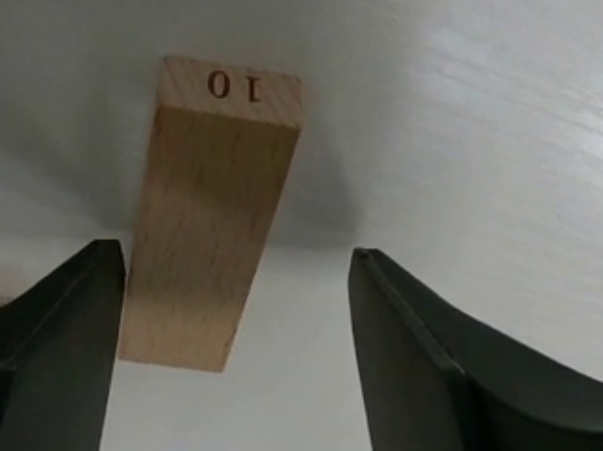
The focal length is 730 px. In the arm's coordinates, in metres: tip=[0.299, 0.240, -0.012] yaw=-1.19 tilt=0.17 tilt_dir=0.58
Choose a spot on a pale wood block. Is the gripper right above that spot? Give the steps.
Pale wood block: pixel (216, 199)
Where the gripper would land: (229, 258)
Error right in the image ≈ -0.001 m
Error up in the image ≈ 0.023 m
Image right, in the arm's axes = (cos(yaw), sin(yaw)) = (cos(-1.19), sin(-1.19)) = (0.372, -0.928)
Image up, in the arm's axes = (-sin(yaw), cos(yaw)) = (0.928, 0.372)
Move = error right × image right + error up × image up = -0.001 × (0.372, -0.928) + 0.023 × (0.928, 0.372) = (0.021, 0.009) m
Goal = tip + move = (0.299, 0.240) + (0.021, 0.009) = (0.320, 0.249) m
Length of the move = √(0.021² + 0.009²) = 0.023 m
Lined up (within 0.02 m)? 0.023 ≥ 0.02, so no
